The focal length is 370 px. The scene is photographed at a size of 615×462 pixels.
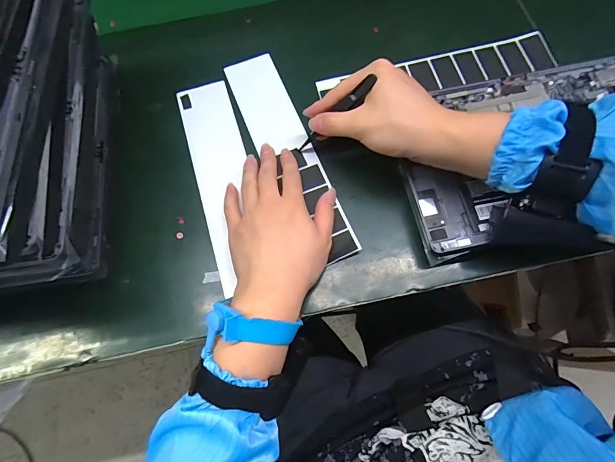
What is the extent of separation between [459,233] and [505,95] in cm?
16.1

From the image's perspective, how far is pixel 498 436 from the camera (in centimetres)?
28.4

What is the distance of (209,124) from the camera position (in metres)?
0.410

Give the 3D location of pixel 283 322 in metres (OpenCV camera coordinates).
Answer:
(-0.019, 0.072, 0.291)

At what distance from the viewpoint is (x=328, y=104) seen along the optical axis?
34.1cm

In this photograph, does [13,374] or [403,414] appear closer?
[13,374]

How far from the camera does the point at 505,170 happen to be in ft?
0.932

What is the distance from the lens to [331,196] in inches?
14.37

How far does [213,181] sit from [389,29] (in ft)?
0.918

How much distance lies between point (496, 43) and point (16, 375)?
1.963 feet

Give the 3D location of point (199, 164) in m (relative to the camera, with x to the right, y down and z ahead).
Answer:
(-0.115, -0.071, 0.393)

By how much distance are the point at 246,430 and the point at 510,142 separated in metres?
0.287

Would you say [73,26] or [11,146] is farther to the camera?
[73,26]

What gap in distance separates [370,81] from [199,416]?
0.294 meters

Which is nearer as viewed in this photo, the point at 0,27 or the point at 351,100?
the point at 0,27

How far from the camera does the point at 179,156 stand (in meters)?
0.397

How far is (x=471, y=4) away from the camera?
0.437 m

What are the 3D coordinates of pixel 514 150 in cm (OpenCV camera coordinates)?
(15.3, -5.9, 27.2)

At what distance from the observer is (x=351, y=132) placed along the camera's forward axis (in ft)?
1.048

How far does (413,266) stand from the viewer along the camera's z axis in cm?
34.8

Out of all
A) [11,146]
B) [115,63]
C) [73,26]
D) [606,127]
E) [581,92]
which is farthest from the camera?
[115,63]

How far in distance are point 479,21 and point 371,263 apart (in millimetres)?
324

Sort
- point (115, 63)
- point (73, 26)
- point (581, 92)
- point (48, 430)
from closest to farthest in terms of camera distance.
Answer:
point (73, 26) < point (581, 92) < point (115, 63) < point (48, 430)
